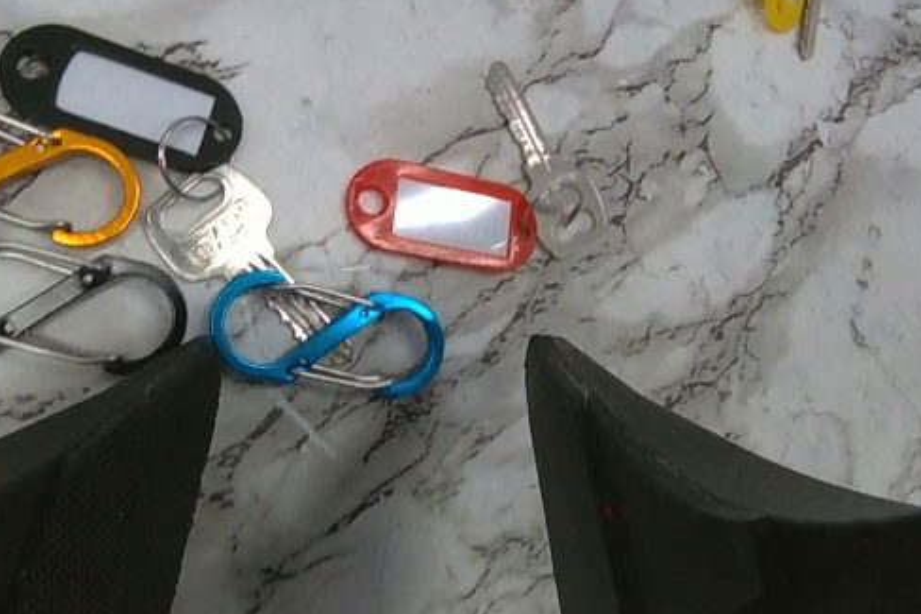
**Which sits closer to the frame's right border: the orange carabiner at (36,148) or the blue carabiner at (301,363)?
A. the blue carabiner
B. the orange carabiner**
A

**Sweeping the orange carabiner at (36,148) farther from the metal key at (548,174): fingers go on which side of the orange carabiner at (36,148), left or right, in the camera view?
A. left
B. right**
B

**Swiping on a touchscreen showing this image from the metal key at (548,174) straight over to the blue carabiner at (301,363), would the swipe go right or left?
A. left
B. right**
A

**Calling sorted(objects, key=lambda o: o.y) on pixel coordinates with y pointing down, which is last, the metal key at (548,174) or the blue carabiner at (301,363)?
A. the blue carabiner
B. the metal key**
A

